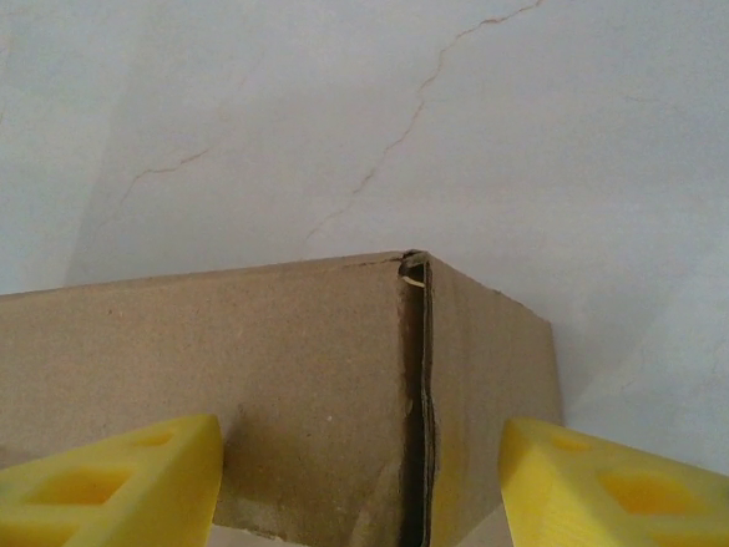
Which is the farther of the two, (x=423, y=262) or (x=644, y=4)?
(x=644, y=4)

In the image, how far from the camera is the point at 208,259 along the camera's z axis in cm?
31.2

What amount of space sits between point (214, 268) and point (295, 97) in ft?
0.385

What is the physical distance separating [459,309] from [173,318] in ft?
0.213

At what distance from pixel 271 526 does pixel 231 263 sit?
0.751 ft

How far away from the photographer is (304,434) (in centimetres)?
9.2

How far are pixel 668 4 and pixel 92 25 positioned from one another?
1.333 feet

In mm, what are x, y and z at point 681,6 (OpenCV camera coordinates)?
(132, -112, 204)

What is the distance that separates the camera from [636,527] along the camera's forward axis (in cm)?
5.8

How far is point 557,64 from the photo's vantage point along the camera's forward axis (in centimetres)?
22.4

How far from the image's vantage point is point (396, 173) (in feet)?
0.843

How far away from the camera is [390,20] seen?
0.869 ft

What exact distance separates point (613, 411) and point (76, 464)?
0.658 ft

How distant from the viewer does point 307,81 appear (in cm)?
28.7

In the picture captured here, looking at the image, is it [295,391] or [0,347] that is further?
[0,347]

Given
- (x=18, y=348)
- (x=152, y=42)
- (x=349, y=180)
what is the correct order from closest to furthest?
1. (x=18, y=348)
2. (x=349, y=180)
3. (x=152, y=42)

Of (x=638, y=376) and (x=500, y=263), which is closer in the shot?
(x=638, y=376)

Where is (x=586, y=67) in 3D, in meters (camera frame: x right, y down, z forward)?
(0.100, -0.092, 0.218)

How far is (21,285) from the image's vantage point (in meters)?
0.407

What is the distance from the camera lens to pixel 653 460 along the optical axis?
0.074m

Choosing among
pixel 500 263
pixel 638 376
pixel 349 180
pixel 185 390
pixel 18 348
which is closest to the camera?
pixel 185 390

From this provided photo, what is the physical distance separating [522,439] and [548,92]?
7.46 inches

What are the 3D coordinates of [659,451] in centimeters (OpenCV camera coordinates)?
(11.8, 7.1, 19.7)
